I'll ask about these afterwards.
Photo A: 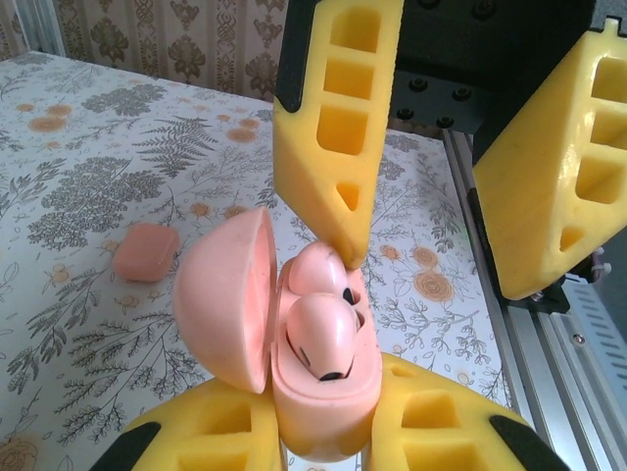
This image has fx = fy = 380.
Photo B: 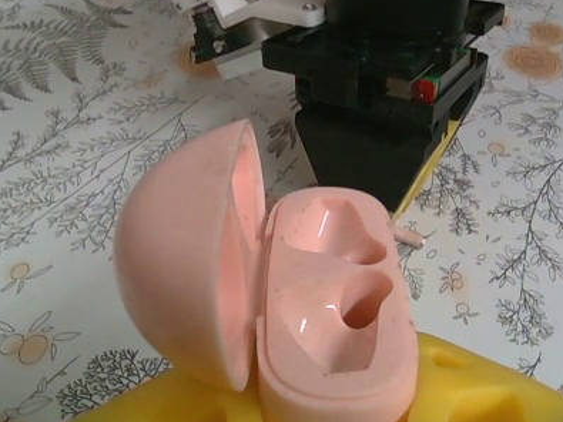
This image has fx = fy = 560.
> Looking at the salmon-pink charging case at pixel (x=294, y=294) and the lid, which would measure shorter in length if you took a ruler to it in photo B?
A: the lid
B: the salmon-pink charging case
A: the lid
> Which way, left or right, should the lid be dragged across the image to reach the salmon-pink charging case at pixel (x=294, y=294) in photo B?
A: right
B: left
A: right
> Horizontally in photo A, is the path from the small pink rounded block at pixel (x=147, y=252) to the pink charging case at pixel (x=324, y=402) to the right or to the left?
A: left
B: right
B: right
